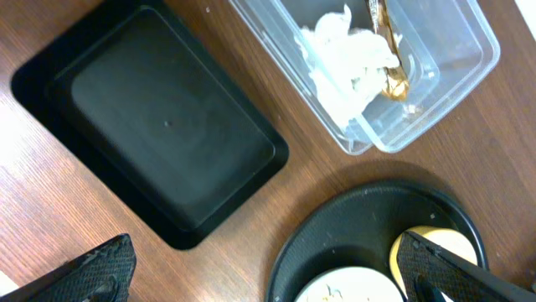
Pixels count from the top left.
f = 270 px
1. if the gold-brown wrapper at (395, 91) stays where it is, does the gripper have to go left to line up with it?
No.
2. is the round black tray at (345, 237) to the right of the robot's gripper?
Yes.
3. Quick check: if the gripper pushes 13cm straight ahead, do the fingertips stop short of the round black tray at (345, 237)?
Yes.
4. Regarding the picture, is the round black tray at (345, 237) down or up from the gold-brown wrapper at (395, 91)?
Down.
